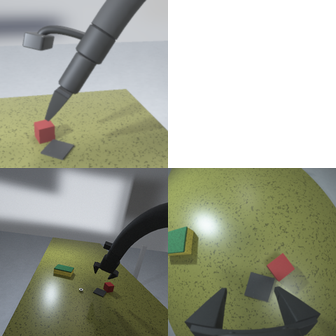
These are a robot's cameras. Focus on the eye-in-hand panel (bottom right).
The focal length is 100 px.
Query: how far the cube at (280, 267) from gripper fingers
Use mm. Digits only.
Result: 67
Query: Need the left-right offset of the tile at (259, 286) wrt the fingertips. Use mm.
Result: right: 21
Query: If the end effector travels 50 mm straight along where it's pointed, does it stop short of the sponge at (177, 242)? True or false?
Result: true
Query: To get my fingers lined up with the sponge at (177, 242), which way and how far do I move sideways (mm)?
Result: left: 164
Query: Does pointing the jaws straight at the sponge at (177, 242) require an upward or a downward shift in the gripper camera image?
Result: up
